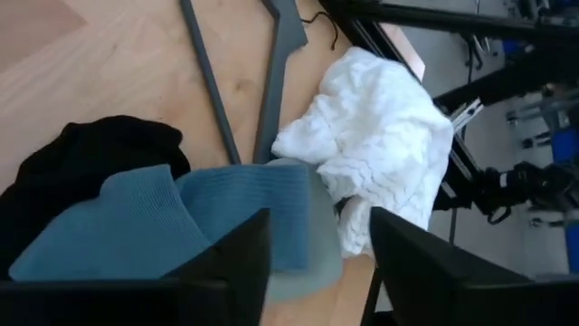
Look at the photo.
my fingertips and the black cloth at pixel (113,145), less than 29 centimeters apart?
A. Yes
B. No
A. Yes
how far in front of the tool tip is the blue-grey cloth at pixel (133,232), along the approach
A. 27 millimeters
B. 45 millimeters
B. 45 millimeters
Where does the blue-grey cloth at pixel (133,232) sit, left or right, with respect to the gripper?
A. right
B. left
B. left
